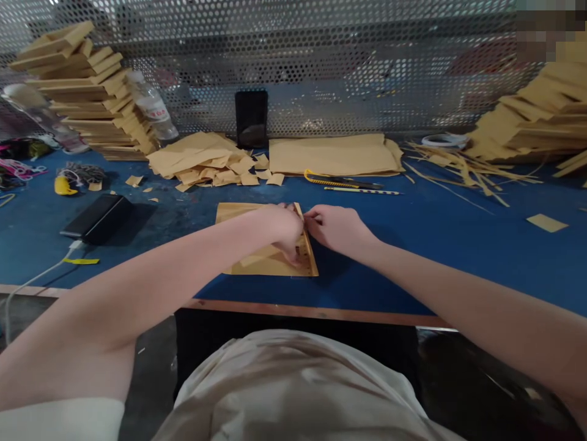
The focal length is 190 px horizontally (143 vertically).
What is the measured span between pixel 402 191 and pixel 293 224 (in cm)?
31.4

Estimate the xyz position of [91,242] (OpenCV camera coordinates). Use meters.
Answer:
(-0.390, 0.057, 0.291)

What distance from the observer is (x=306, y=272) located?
12.76 inches

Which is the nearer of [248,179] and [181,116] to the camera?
[248,179]

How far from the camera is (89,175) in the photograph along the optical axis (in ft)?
1.230

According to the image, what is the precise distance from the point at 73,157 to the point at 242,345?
0.827 meters

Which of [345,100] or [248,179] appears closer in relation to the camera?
[248,179]

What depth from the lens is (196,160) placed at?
436 mm

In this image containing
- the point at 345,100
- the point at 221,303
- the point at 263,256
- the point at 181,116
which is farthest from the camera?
the point at 345,100

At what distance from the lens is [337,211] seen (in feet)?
1.071

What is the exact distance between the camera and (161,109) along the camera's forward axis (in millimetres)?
400

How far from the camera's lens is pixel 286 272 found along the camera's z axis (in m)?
0.316

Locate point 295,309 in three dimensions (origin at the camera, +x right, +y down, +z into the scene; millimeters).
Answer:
(2, 168, 287)

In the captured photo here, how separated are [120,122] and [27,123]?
439mm

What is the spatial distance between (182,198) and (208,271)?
11.21 inches

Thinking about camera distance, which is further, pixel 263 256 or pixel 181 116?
pixel 181 116

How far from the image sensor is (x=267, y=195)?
1.413 ft

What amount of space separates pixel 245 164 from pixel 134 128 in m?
0.295

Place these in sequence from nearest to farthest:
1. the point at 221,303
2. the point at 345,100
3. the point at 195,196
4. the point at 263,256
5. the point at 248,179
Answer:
the point at 221,303 < the point at 263,256 < the point at 195,196 < the point at 248,179 < the point at 345,100

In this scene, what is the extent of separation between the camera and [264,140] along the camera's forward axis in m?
0.589

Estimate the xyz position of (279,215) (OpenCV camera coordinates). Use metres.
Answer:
(-0.020, -0.008, 0.262)

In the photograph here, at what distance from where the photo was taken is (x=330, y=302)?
0.298m

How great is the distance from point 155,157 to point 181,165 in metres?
0.089
